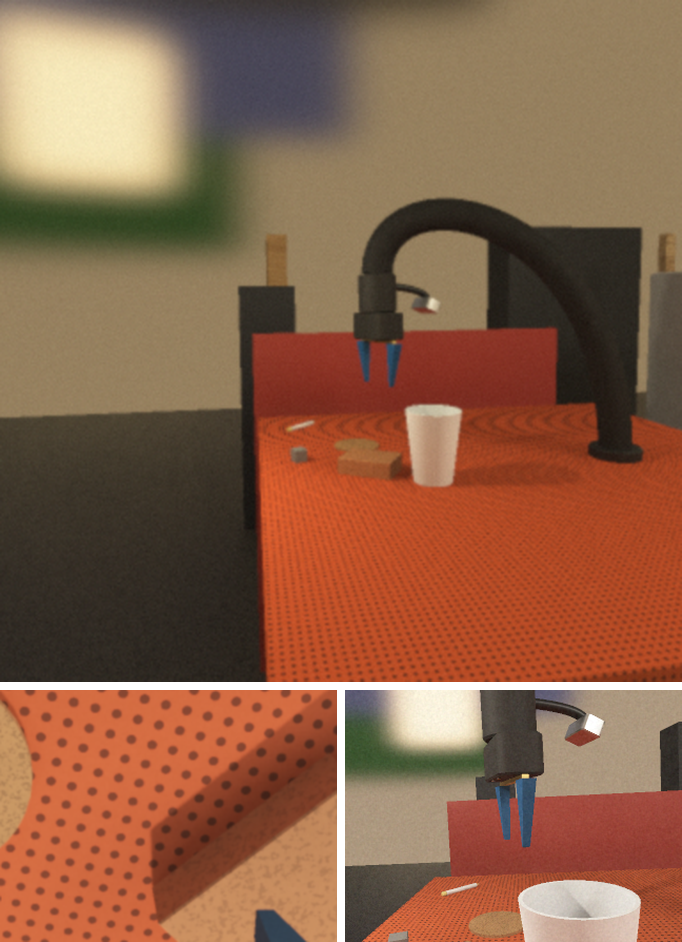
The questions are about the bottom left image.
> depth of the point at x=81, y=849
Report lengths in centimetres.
30.0 cm.
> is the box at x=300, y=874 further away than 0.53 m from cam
no
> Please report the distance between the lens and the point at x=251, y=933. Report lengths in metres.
It's about 0.294 m away.
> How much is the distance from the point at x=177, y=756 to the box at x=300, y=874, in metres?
Around 0.065 m.
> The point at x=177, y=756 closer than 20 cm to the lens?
no
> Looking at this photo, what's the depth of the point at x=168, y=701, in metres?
Looks like 0.275 m.
